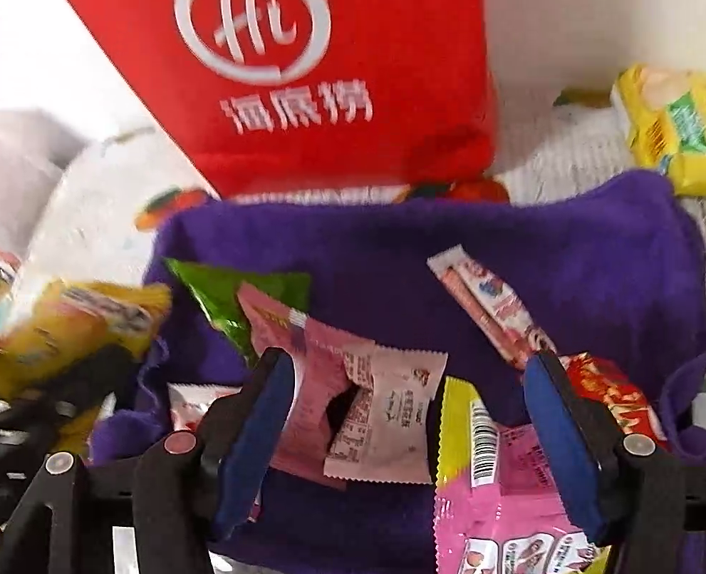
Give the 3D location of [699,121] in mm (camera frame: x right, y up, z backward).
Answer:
(220, 103, -202)

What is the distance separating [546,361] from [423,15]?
0.161 metres

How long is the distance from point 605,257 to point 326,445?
18.3 centimetres

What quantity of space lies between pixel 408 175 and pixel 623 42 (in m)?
0.209

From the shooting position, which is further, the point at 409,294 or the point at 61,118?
the point at 61,118

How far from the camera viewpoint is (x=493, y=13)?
0.878ft

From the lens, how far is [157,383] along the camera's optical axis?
0.255 metres

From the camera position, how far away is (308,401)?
0.201 meters

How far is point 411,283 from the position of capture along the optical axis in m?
0.263

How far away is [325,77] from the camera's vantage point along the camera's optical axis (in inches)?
8.47

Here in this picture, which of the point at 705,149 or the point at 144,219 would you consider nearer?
the point at 705,149

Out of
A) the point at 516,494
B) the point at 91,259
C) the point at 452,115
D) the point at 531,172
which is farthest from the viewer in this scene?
the point at 91,259

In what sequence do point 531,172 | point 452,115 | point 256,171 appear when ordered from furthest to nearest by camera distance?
1. point 256,171
2. point 531,172
3. point 452,115

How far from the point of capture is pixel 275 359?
0.113 metres

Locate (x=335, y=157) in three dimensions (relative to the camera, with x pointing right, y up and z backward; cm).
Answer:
(-1.3, 8.4, -27.9)

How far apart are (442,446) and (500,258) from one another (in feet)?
0.400

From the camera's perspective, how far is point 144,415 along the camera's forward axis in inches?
9.56

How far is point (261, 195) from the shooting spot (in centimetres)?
33.8

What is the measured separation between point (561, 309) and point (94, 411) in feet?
0.774

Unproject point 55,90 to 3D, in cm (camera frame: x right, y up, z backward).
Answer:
(-36.8, 21.9, -40.1)

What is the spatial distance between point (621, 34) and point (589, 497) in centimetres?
33.8

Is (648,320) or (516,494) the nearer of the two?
(516,494)

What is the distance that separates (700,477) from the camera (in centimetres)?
6.2
